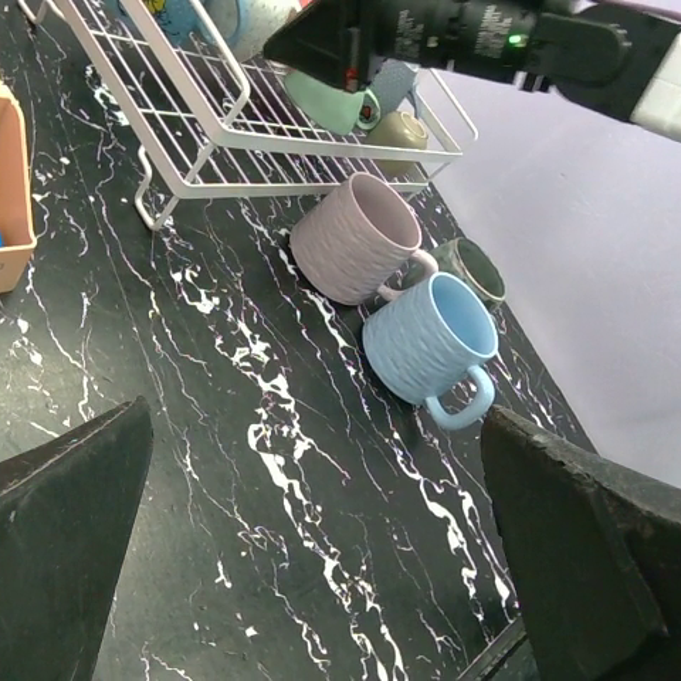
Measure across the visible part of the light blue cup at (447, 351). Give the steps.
Real size ≈ 12.0 cm
Opposite edges: (390, 391), (493, 320)
Size in pixels = √((493 − 390)² + (391 − 320)²) = 125 px
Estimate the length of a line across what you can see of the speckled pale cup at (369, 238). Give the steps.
Real size ≈ 12.6 cm
Opposite edges: (307, 279), (413, 211)
Size in pixels = √((413 − 307)² + (279 − 211)²) = 126 px
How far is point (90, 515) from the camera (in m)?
0.11
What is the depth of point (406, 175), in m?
0.70
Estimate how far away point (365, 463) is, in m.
0.44
